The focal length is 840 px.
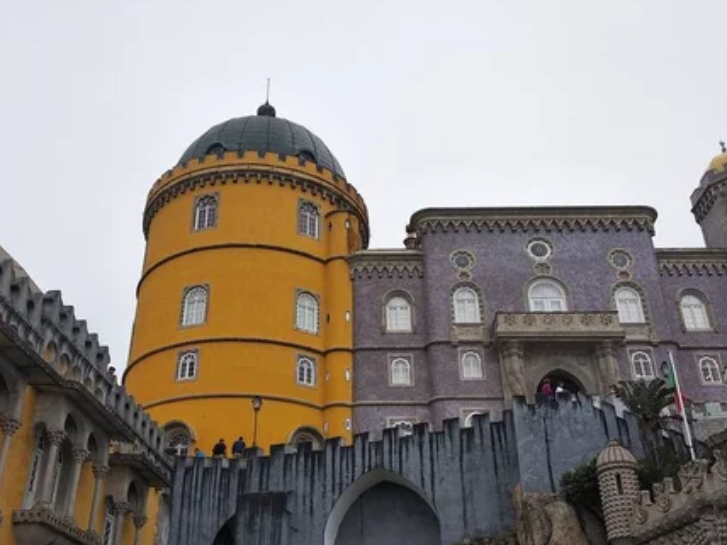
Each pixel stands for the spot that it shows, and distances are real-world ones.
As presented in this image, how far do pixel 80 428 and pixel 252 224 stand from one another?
686 inches

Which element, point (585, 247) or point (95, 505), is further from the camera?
point (585, 247)

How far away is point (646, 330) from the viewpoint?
104ft

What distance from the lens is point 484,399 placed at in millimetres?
29878

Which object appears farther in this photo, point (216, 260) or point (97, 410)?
point (216, 260)

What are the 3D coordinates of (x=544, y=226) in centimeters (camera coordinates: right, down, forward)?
(720, -182, 3377)

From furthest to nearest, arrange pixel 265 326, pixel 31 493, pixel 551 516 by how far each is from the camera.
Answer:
pixel 265 326 → pixel 551 516 → pixel 31 493

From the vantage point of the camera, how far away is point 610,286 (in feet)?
107

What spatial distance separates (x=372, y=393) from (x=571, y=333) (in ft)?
24.5

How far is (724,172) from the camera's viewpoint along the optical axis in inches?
1379

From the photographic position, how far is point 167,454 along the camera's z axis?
22.3m

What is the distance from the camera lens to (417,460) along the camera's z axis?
73.1 ft

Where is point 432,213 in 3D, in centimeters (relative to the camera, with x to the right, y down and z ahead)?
(274, -237, 3370)

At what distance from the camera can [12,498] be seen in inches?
548

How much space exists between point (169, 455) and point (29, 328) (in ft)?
27.7

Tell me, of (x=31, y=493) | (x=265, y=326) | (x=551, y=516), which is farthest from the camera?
(x=265, y=326)

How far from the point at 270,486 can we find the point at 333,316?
10.6 metres

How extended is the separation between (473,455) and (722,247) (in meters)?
17.8

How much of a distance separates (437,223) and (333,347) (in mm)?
6651

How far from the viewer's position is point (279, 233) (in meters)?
32.6

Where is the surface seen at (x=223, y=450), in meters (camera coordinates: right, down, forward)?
(-4.35, 5.54, 25.85)

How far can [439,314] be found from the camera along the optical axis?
104 feet
